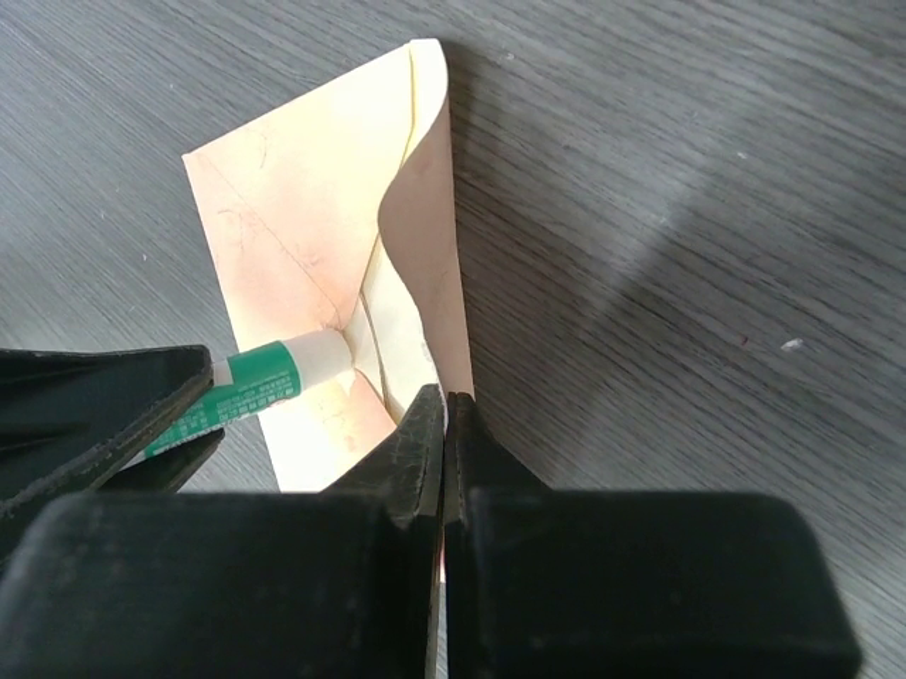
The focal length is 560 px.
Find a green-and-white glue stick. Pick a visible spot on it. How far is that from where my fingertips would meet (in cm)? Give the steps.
Where the fingertips would meet: pixel (444, 406), depth: about 14.9 cm
Green-and-white glue stick: pixel (272, 374), depth: about 16.8 cm
Forward = object depth - fingertip depth = 16.8 - 14.9 = 1.9 cm
Right of the fingertips: about -5.3 cm
Down from the fingertips: about -0.7 cm
Distance = sqrt(forward^2 + right^2 + down^2) = sqrt(1.9^2 + (-5.3)^2 + (-0.7)^2) = 5.7 cm
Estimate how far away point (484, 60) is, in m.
0.14
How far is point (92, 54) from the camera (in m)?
0.23
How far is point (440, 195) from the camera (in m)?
0.15
